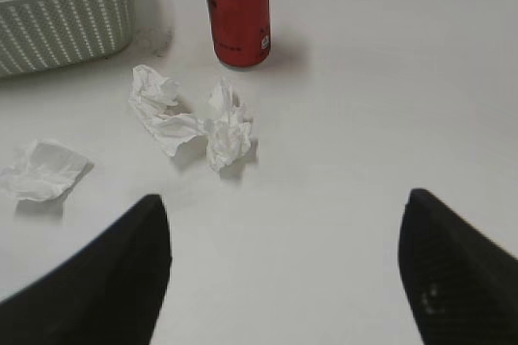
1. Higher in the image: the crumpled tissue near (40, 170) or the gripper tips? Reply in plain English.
The crumpled tissue near (40, 170) is higher in the image.
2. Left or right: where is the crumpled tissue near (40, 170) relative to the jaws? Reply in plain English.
Horizontally, the crumpled tissue near (40, 170) is offset from the gripper to the left.
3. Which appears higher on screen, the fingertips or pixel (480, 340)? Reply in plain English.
In the shot, the fingertips appear higher than pixel (480, 340).
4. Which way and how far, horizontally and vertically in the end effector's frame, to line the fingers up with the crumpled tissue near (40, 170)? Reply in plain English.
To center the crumpled tissue near (40, 170) on the tool axis, the gripper moves 19.5cm to the left and 11.4cm down.
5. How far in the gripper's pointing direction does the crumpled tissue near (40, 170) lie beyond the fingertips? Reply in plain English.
In the pointing direction, the distance still to close between the jaws and the crumpled tissue near (40, 170) is 24.4cm.
